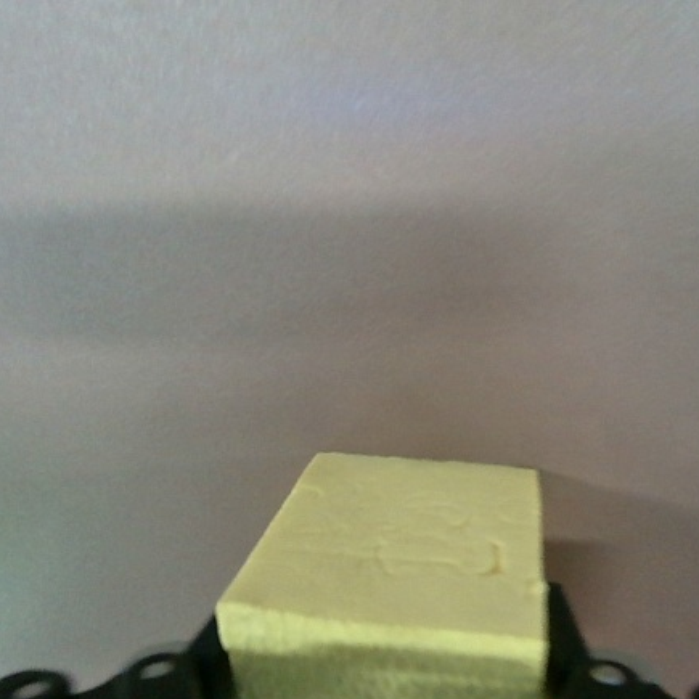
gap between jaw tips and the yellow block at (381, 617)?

About 0.061 metres

